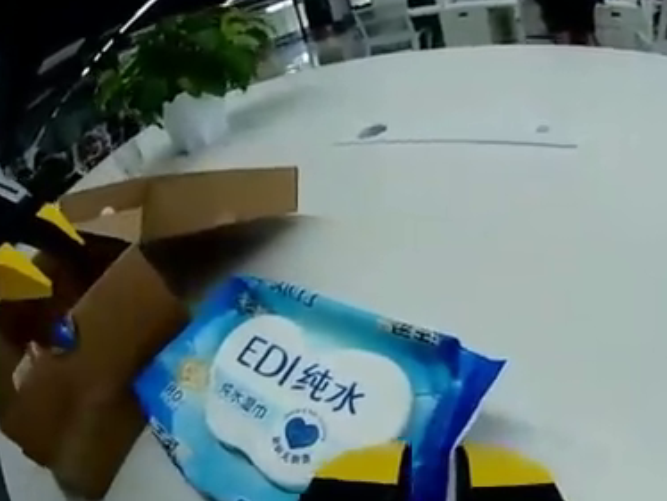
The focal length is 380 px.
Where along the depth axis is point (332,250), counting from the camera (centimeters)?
Somewhere near 29.5 cm.

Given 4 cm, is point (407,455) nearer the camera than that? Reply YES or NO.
NO

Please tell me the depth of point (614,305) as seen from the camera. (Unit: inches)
About 6.4 in.

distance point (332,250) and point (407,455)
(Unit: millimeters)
Around 213 mm, point to point.

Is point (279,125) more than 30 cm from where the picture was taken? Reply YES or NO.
YES

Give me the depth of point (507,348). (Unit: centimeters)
Roughly 17.4 cm from the viewpoint.

